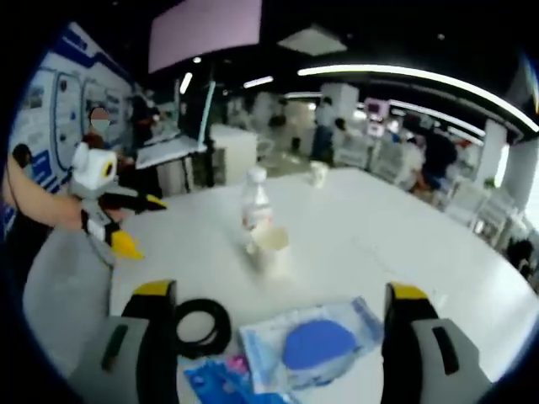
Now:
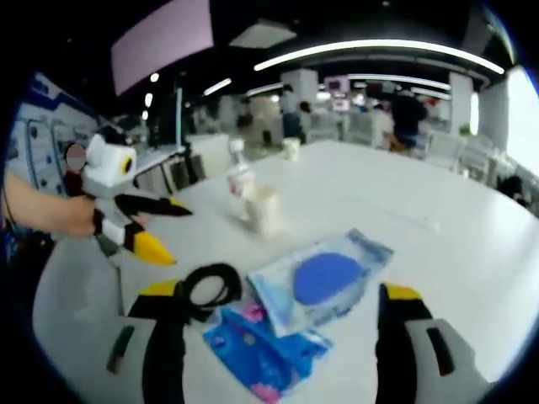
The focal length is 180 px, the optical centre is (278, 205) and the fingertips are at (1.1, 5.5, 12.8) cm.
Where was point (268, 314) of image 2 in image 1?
[251, 371]
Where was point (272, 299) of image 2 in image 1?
[259, 356]
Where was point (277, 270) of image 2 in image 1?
[271, 328]
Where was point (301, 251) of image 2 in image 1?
[301, 311]
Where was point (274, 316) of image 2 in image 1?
[256, 373]
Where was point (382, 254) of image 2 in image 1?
[379, 333]
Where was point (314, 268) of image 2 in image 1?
[309, 333]
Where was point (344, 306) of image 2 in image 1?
[326, 378]
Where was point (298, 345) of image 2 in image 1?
[272, 402]
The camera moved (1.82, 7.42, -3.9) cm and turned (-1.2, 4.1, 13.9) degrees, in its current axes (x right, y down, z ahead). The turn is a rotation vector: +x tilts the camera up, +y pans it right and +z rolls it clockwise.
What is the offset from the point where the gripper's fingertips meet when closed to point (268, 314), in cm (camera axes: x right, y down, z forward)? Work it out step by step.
Match in image 1: (251, 371)
Lens distortion: too large to triangulate
Depth by eye ≈ 18.5 cm
Right of the camera ≈ -1.2 cm
Down from the camera ≈ 12.9 cm
From the fingertips = (right, down, depth) - fingertips = (-1.2, 12.9, 18.5) - (1.1, 5.5, 12.8) = (-2.3, 7.4, 5.7) cm
Between the fingers? no
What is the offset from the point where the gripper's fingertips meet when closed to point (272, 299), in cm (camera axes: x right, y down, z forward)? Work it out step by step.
Match in image 1: (259, 356)
Lens distortion: too large to triangulate
Depth by eye ≈ 21.2 cm
Right of the camera ≈ -0.7 cm
Down from the camera ≈ 12.3 cm
From the fingertips = (right, down, depth) - fingertips = (-0.7, 12.3, 21.2) - (1.1, 5.5, 12.8) = (-1.8, 6.8, 8.4) cm
Between the fingers? no
